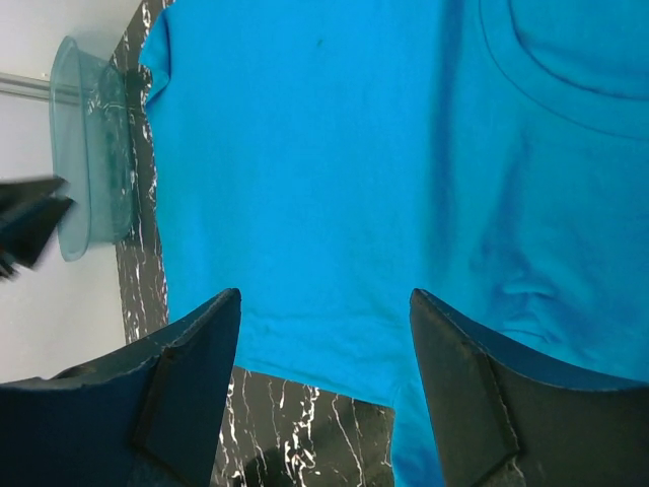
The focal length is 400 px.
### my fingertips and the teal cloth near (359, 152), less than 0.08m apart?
No.

